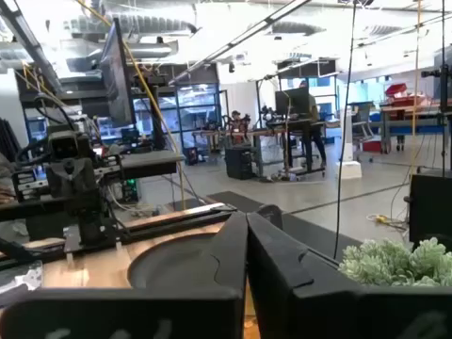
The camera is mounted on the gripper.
How far apart are the fingertips and the small green plant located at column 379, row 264? (in cm)
22.0 centimetres
